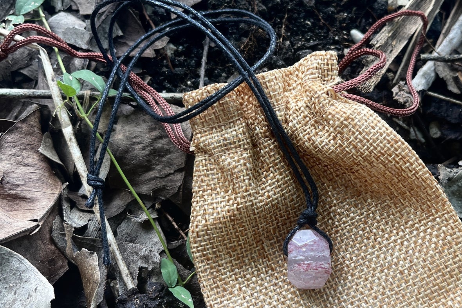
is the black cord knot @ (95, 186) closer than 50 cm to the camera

yes

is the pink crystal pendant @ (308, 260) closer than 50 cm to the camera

yes

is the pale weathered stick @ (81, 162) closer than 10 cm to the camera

no

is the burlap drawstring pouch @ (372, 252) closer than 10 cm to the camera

no

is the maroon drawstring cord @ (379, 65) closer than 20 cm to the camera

no

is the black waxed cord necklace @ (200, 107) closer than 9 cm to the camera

no

